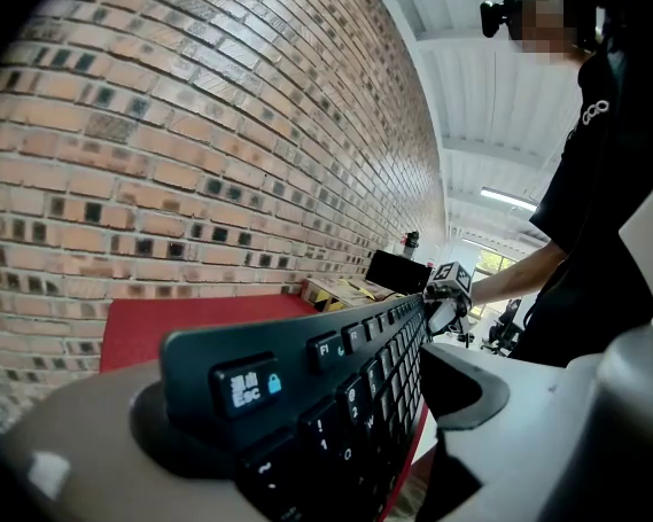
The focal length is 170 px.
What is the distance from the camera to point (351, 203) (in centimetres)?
83.7

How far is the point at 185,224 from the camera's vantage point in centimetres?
37.0

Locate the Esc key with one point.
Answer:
[246, 386]

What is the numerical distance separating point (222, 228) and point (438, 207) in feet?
11.00

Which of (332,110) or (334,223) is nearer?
(332,110)

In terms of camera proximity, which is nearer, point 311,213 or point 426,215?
point 311,213

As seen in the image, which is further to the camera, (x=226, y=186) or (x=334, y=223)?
(x=334, y=223)

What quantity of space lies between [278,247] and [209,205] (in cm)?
27.0

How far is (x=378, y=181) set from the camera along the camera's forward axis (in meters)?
0.94

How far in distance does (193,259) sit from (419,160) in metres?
1.77

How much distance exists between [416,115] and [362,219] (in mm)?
1038

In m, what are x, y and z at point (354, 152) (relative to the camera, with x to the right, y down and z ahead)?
(0.122, -0.503, 0.712)

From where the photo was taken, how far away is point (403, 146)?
1024 millimetres

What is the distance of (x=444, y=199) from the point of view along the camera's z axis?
9.683ft

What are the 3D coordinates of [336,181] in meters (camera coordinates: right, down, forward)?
(0.042, -0.343, 0.708)

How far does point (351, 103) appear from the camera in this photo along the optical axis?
0.59m

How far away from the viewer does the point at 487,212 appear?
122.23 inches

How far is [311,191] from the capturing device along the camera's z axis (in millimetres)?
631
